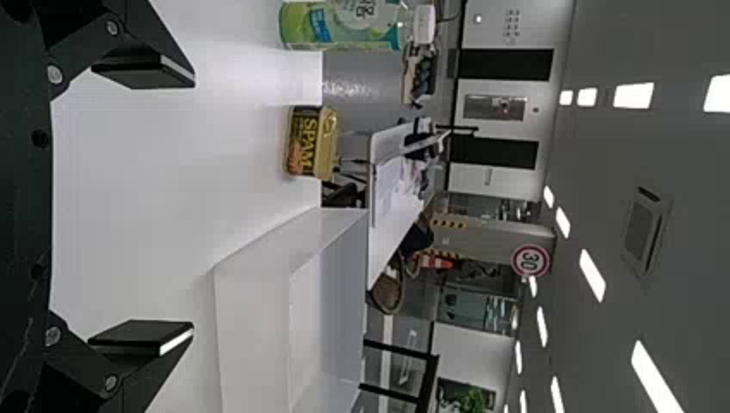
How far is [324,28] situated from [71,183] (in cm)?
30.0

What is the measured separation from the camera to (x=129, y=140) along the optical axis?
10.90 inches

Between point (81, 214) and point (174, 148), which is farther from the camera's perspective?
point (174, 148)

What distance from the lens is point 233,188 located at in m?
0.40

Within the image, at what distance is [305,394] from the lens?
623 mm

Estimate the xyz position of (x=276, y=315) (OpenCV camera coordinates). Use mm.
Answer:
(-87, 108, 363)

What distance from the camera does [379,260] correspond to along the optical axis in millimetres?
1533

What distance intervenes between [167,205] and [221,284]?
0.10 m

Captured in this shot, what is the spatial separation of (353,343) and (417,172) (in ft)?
4.79

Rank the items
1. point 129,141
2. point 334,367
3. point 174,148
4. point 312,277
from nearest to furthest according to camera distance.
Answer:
point 129,141, point 174,148, point 312,277, point 334,367

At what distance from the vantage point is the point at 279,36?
44.5 centimetres

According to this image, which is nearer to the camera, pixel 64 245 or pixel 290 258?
pixel 64 245

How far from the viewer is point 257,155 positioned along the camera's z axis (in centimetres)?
43.6

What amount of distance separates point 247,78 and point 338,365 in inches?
20.20

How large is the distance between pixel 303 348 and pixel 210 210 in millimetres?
342

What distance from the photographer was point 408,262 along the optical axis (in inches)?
90.99

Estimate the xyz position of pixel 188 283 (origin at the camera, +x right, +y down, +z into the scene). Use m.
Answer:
(-0.169, 0.075, 0.355)

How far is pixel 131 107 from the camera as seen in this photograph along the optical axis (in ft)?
0.90

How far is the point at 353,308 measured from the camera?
642 mm

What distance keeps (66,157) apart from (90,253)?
6.9cm

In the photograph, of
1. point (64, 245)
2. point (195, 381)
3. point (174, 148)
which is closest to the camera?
point (64, 245)

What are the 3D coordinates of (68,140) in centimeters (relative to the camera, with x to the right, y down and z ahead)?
(-19.0, -4.2, 23.5)

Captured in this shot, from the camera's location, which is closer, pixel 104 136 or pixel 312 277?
pixel 104 136
